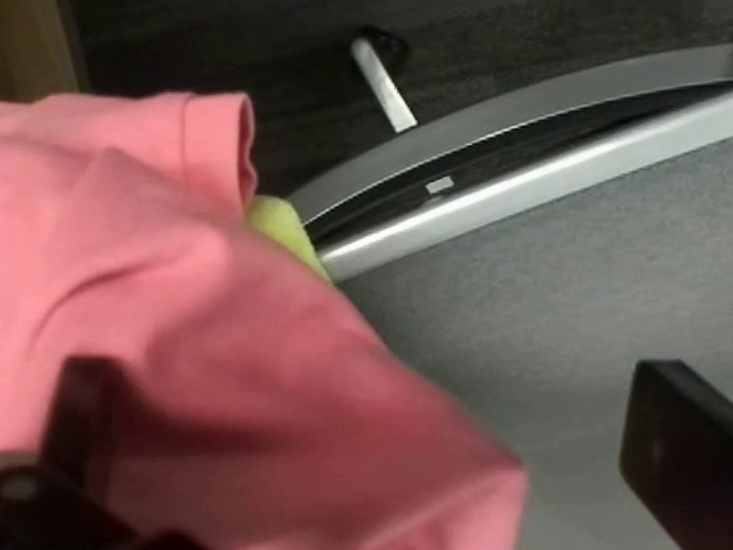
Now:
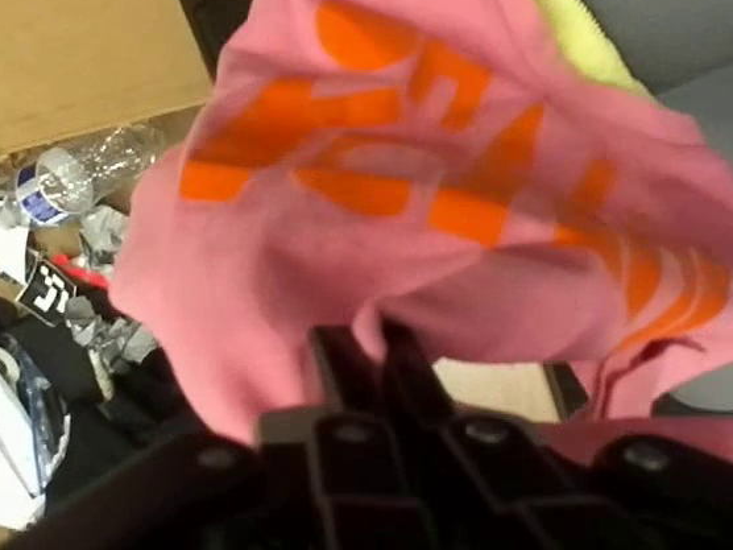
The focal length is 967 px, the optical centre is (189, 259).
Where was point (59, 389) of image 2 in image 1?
out of view
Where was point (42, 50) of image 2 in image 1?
out of view
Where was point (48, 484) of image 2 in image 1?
out of view
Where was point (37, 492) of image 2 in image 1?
out of view
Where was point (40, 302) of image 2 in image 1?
out of view
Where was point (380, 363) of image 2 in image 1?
on the gripper
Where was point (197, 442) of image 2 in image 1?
on the gripper
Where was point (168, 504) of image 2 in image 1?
on the gripper
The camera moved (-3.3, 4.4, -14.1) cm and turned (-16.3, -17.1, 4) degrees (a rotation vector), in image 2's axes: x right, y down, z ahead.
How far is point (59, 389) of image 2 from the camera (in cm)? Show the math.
Match in image 1: out of view, so can't triangulate
Depth ≈ 107.6 cm
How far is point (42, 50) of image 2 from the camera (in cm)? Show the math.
Match in image 1: out of view, so can't triangulate
Depth ≈ 53.5 cm
